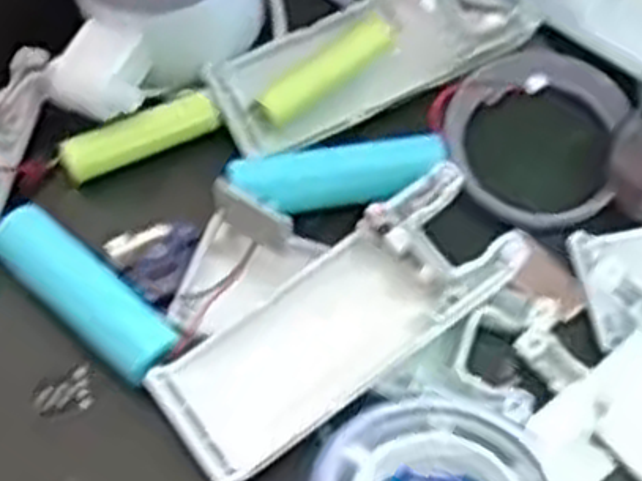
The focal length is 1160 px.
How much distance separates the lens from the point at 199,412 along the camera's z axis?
1.048 feet

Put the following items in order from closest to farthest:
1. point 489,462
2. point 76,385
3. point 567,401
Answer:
point 489,462, point 567,401, point 76,385

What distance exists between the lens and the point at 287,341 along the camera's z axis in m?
0.33

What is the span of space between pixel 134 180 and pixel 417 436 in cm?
14.6

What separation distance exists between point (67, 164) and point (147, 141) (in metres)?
0.03

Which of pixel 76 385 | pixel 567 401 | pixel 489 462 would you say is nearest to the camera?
pixel 489 462

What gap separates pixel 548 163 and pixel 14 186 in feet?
0.55

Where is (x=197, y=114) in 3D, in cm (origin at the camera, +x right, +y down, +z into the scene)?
(-3.9, -4.0, 37.2)

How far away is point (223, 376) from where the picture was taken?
1.067 ft

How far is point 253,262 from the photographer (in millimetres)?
347

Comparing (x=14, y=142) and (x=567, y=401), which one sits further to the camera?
(x=14, y=142)

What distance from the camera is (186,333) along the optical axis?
1.104ft

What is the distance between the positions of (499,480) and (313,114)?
0.491 ft

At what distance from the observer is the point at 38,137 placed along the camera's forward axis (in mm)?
370

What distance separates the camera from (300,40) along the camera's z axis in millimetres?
384

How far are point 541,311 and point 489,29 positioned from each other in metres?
0.10

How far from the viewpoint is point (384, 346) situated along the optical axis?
328 millimetres

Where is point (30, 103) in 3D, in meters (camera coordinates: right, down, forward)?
(-0.091, -0.043, 0.369)

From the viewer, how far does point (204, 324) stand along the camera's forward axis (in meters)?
0.34

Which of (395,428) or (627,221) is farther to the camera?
(627,221)

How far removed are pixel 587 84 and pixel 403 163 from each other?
6.6 centimetres

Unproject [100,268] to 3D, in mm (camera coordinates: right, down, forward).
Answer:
(-64, 8, 346)

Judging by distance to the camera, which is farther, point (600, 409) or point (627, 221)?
point (627, 221)
